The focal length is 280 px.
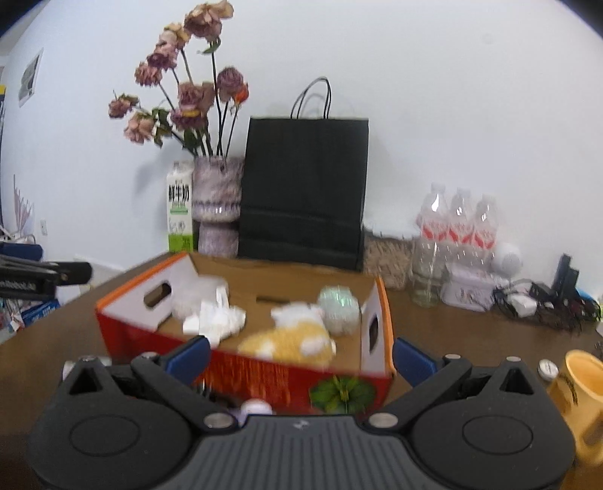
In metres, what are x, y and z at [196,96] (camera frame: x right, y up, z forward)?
(-0.199, 0.331, 0.424)

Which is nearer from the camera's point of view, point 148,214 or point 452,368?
point 452,368

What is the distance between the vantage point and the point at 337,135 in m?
0.479

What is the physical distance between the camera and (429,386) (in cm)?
6.9

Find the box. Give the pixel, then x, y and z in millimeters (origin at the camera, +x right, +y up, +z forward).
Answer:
(241, 372), at (-55, -91, 239)

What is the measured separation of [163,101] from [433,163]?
2.539 ft

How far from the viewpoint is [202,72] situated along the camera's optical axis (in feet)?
1.973

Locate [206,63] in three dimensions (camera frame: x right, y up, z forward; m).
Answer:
(-0.267, 0.586, 0.588)

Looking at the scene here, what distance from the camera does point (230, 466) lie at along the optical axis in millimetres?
41

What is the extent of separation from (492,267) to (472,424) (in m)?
0.620

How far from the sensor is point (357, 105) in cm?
54.5

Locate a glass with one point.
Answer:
(427,281)

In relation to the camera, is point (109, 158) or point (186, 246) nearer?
point (186, 246)

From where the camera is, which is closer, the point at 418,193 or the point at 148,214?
the point at 418,193

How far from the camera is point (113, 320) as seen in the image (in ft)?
0.835

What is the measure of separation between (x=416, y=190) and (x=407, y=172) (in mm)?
45

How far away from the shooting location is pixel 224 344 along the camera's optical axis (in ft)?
1.153

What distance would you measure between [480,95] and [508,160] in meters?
0.165

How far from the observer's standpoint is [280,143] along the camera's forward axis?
520 millimetres

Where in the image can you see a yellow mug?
[579,392]
